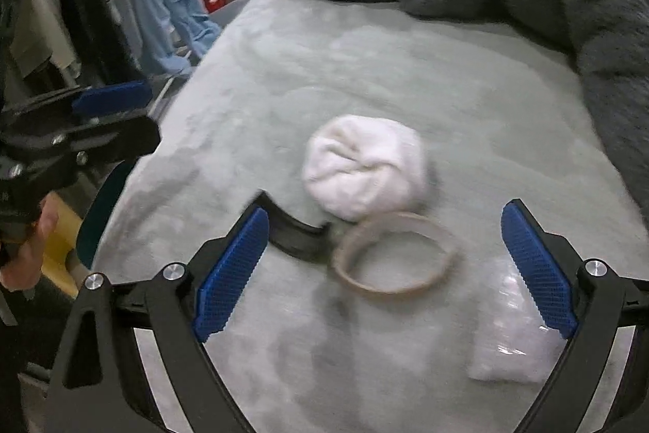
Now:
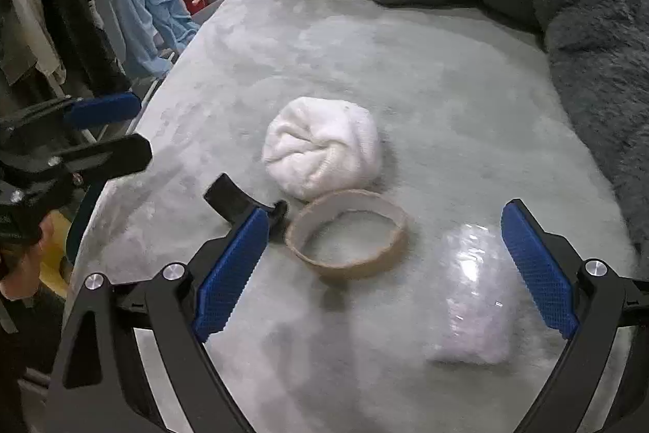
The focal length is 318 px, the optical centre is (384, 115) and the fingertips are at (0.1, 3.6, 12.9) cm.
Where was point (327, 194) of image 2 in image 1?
[375, 216]
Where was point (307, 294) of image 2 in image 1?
[352, 316]
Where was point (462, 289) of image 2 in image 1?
[509, 311]
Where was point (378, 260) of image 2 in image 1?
[427, 284]
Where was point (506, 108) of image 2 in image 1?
[543, 131]
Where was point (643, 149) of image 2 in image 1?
out of view
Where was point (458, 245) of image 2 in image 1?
[505, 269]
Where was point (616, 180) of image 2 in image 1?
[645, 205]
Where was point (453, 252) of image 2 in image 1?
[501, 276]
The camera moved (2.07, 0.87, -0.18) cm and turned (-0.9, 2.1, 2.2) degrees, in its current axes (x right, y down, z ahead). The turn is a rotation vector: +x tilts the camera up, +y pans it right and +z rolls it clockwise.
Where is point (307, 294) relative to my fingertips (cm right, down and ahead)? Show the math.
Match in image 1: (352, 316)
Lens distortion: too large to triangulate
Depth by eye ≈ 13.2 cm
Right of the camera ≈ -3.7 cm
Down from the camera ≈ 8.6 cm
Offset = (right, down, depth) − fingertips = (-3.7, 8.6, 13.2) − (0.1, 3.6, 12.9) = (-3.8, 5.0, 0.3) cm
Would closing now pinch that exact spot? no
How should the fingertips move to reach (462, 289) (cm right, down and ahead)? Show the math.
Match in image 1: (509, 311)
Lens distortion: too large to triangulate
Depth by eye ≈ 11.0 cm
Right of the camera ≈ 3.1 cm
Down from the camera ≈ 6.9 cm
Offset = (right, down, depth) − fingertips = (3.1, 6.9, 11.0) − (0.1, 3.6, 12.9) = (3.0, 3.3, -1.9) cm
Would closing now pinch that exact spot? no
